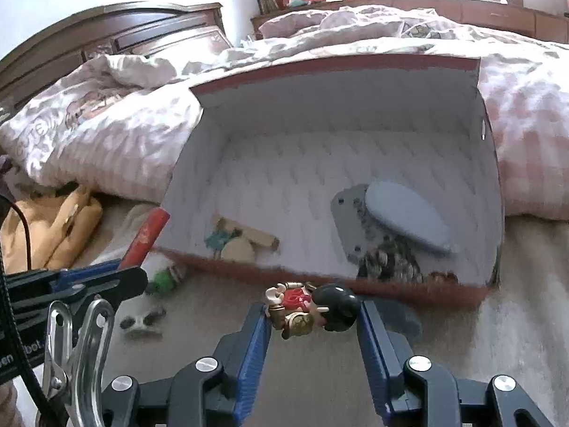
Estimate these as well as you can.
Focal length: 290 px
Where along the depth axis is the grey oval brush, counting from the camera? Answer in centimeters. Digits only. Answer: 20.4
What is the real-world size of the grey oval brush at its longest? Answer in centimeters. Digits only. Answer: 7.6
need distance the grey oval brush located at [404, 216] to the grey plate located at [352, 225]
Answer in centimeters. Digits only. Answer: 4.4
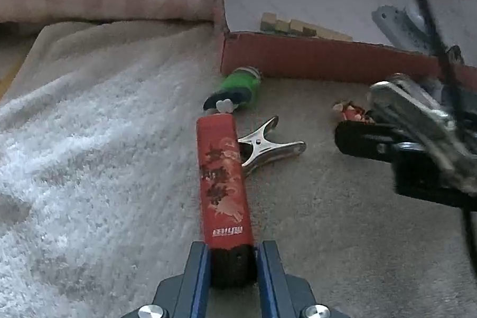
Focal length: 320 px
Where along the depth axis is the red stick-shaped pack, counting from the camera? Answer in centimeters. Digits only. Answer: 14.0
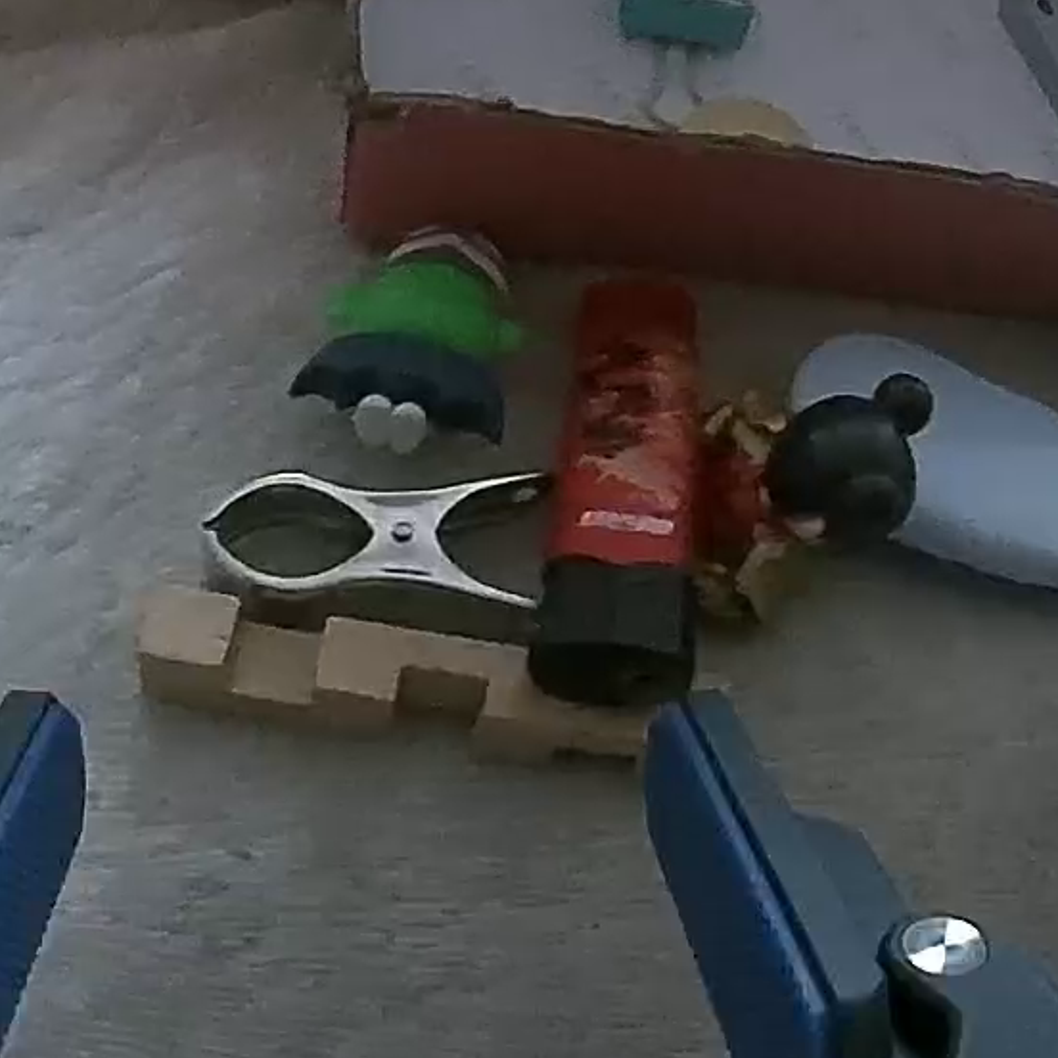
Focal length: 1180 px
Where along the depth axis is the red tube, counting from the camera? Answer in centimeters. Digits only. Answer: 15.3
